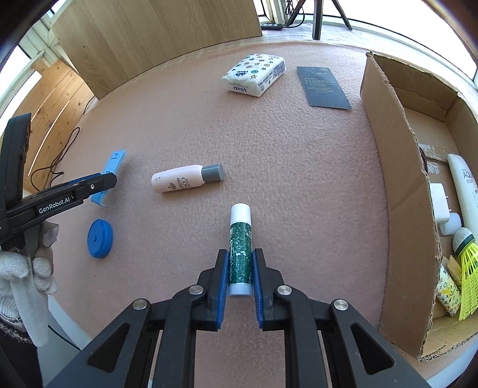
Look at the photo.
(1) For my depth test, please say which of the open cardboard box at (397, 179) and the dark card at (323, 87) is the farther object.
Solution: The dark card
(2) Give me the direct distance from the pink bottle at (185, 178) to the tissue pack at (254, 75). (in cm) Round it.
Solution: 14 cm
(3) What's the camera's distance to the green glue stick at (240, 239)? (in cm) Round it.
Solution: 12 cm
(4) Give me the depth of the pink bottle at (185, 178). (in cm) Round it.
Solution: 16 cm
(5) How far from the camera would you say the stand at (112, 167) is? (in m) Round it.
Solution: 0.19 m
